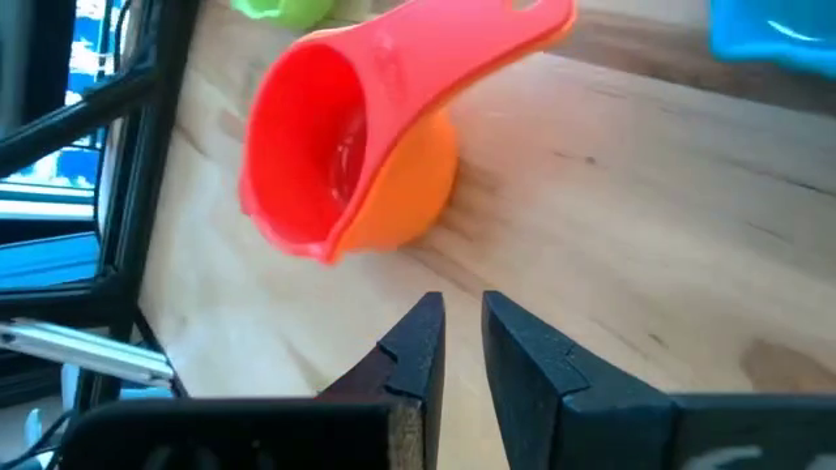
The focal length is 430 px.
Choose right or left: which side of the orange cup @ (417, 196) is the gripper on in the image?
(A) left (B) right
(B) right
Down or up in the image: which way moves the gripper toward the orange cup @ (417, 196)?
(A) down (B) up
(B) up
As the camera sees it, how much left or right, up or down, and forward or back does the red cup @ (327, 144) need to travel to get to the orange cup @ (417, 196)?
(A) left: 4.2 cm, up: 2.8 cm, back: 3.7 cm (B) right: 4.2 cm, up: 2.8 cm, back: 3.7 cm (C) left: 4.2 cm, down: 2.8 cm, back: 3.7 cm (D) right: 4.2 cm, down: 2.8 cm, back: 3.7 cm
(D) right: 4.2 cm, down: 2.8 cm, back: 3.7 cm
